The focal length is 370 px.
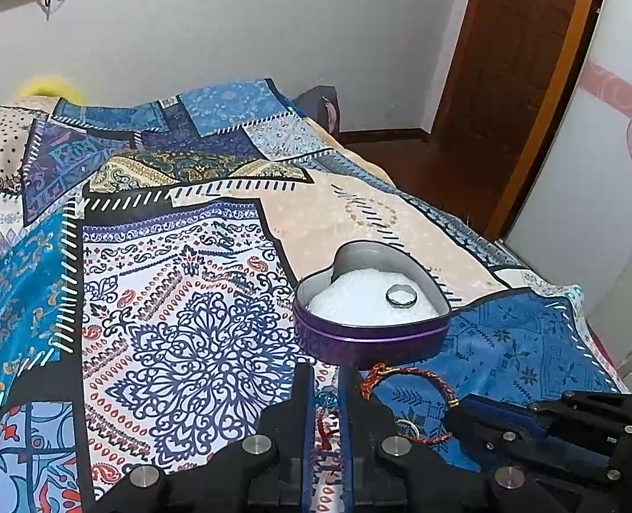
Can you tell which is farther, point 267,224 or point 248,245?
point 267,224

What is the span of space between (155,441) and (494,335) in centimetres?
22.2

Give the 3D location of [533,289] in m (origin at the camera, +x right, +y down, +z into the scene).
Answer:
(0.210, 0.028, 0.308)

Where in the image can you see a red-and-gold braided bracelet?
(410, 381)

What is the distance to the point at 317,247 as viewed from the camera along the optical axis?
0.313 metres

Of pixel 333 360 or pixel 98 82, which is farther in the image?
pixel 98 82

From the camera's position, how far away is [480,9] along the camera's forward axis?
150.9 cm

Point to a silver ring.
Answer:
(401,296)

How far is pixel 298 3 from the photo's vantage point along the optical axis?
1.260 metres

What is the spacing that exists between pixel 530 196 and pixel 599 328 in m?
0.550

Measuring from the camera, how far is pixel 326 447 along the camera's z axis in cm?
17.5

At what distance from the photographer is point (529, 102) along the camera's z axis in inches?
57.81

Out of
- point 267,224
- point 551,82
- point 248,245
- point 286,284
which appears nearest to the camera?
point 286,284

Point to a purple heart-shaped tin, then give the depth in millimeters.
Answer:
(374, 343), 207 millimeters

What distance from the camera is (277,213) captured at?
1.127ft

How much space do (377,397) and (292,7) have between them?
1549 millimetres

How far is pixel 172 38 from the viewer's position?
3.643ft

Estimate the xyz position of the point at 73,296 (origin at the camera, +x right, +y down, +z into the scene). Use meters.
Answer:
(-0.180, 0.026, 0.227)

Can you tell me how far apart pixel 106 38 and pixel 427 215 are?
127.7 centimetres

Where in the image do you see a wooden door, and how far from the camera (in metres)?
(523, 31), 1.355 metres

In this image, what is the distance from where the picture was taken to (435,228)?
0.355 m
